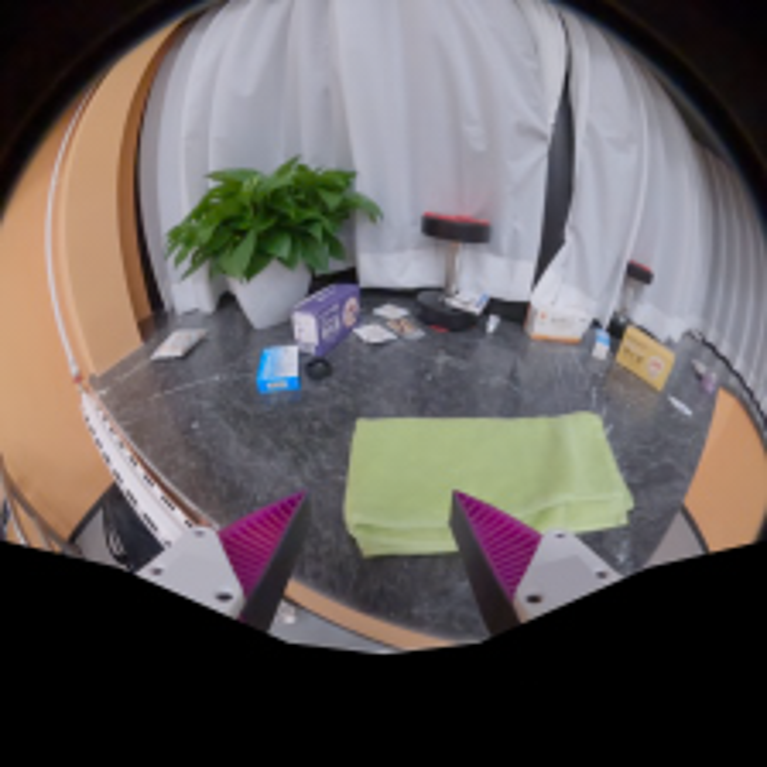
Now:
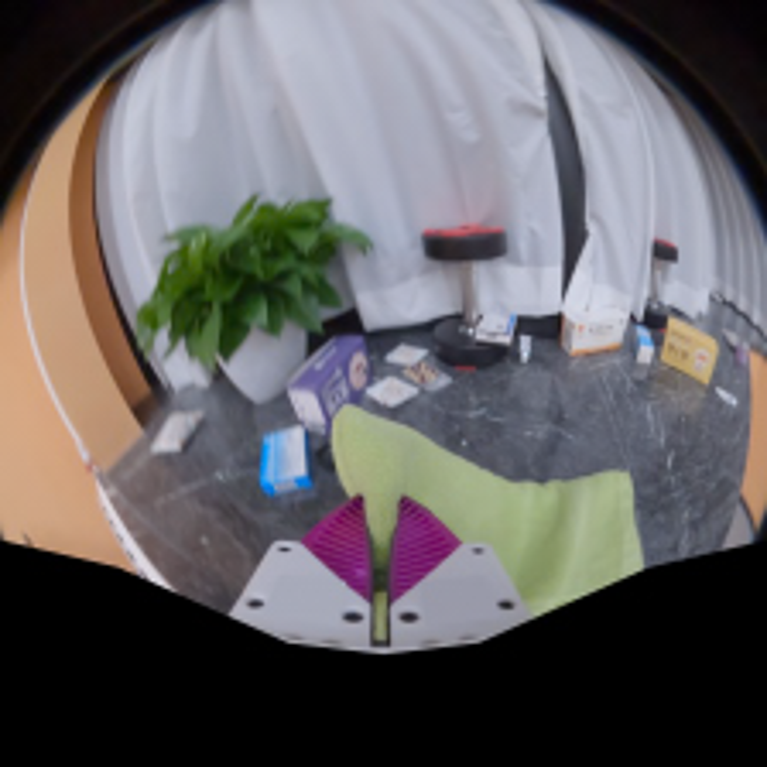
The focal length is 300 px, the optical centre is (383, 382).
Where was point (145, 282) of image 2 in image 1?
[179, 210]
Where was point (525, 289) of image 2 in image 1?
[500, 275]
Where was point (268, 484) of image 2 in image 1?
[263, 383]
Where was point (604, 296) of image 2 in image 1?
[570, 296]
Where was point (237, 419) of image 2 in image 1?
[237, 339]
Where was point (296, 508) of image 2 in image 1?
[284, 404]
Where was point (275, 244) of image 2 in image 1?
[307, 198]
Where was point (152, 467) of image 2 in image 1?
[149, 370]
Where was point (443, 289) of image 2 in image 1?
[431, 264]
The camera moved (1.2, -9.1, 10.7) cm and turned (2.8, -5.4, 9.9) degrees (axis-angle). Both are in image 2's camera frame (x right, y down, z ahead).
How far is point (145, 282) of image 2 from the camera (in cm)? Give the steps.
In image 1: (179, 210)
Lens distortion: too large to triangulate
Depth ≈ 50.3 cm
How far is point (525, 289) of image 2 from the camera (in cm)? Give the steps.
In image 1: (500, 275)
Lens distortion: too large to triangulate
Depth ≈ 57.1 cm
